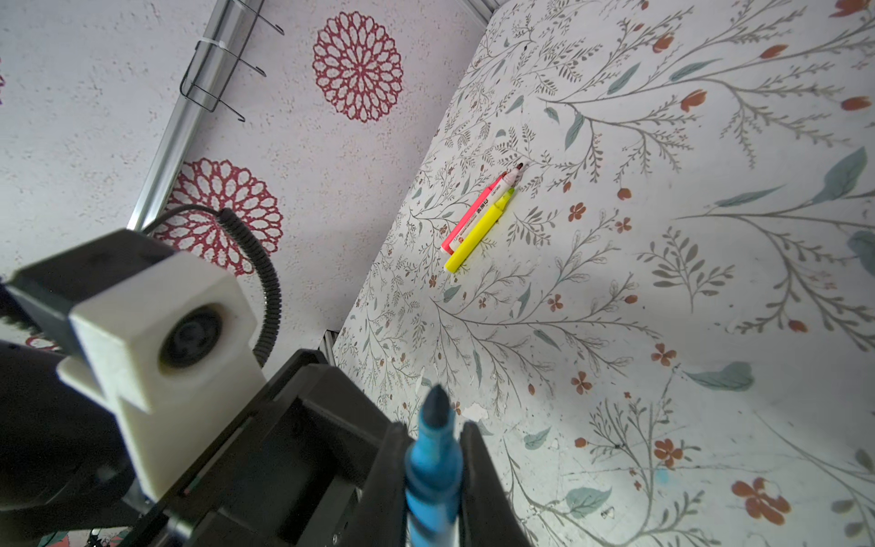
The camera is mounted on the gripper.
### Taking image rows numbered from the top, is the row of the blue pen at pixel (433, 460) minus the row of the yellow pen at pixel (496, 209) positive or negative?
positive

### Is nudging the yellow pen at pixel (496, 209) to the left in the camera frame the way to close the gap between it and the gripper?
yes

### If a radar at the camera scanned the scene, which of the blue pen at pixel (433, 460) or the yellow pen at pixel (496, 209) would give the longer echo delay?
the yellow pen

### Lowering the maximum range of a depth filter until one of the yellow pen at pixel (496, 209) or the blue pen at pixel (433, 460) is dropped, which goes first?
the yellow pen

